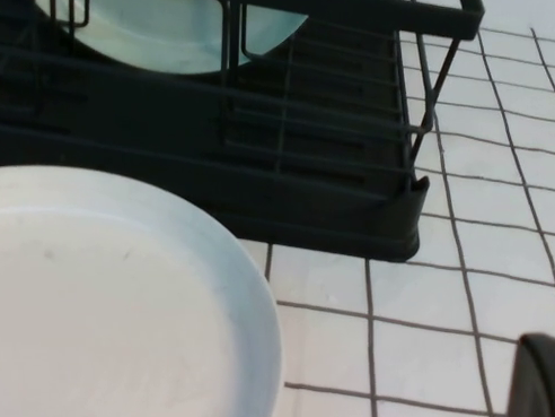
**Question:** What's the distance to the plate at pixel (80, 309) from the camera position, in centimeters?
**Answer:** approximately 30.4cm

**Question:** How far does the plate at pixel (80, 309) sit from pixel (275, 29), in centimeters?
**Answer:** approximately 20.2cm

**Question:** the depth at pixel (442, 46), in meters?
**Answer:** approximately 0.538m

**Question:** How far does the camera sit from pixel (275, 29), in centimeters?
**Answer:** approximately 40.7cm

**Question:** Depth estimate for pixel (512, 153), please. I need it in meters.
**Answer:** approximately 0.457m

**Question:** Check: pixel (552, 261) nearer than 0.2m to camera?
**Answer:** no

